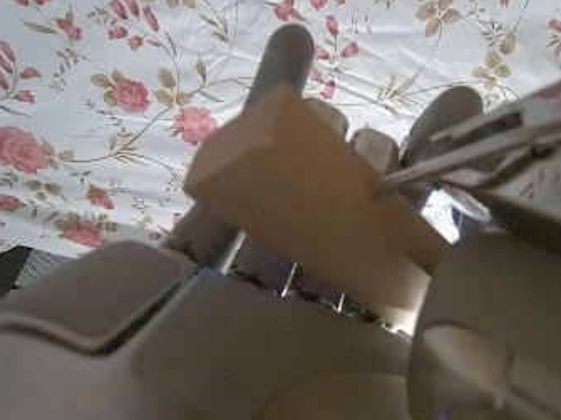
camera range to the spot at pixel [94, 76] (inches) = 20
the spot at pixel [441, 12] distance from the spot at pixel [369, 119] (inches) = 6
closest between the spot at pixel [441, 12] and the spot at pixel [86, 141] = spot at pixel [441, 12]
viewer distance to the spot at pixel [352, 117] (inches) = 20
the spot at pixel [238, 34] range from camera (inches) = 18
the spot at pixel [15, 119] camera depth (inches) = 23
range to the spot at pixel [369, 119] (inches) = 20
